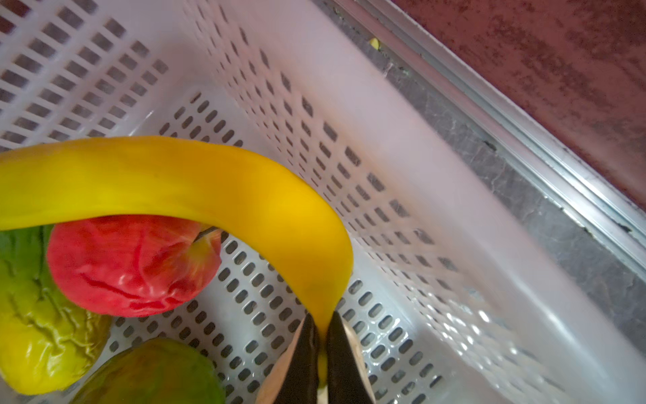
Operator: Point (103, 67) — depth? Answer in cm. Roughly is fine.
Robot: 13
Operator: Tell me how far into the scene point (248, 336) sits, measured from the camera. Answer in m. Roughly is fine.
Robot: 0.16
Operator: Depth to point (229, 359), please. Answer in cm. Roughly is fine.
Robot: 16
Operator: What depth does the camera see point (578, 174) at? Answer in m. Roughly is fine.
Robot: 0.18
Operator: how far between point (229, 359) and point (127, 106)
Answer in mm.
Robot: 177
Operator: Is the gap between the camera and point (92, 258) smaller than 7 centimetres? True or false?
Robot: false
